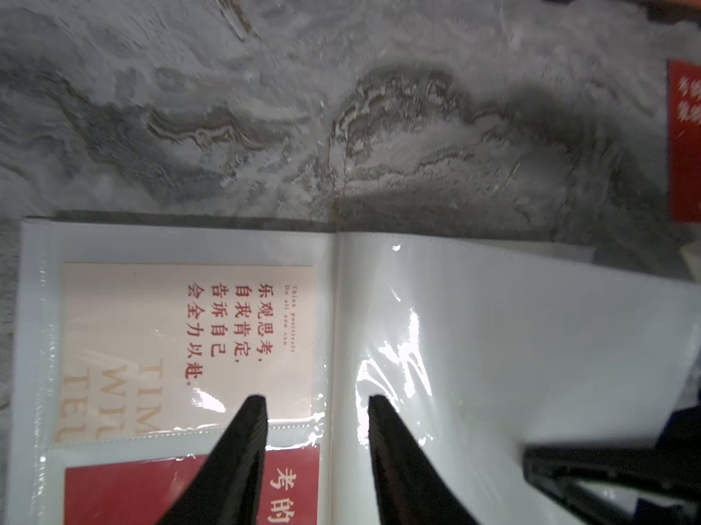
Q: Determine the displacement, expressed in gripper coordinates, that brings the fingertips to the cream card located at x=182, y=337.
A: left by 3.3 inches; down by 1.5 inches; forward by 2.9 inches
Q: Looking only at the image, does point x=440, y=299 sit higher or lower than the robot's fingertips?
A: higher
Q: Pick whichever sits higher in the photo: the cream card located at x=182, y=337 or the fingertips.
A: the cream card located at x=182, y=337
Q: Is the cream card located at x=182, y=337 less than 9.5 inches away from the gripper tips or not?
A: yes
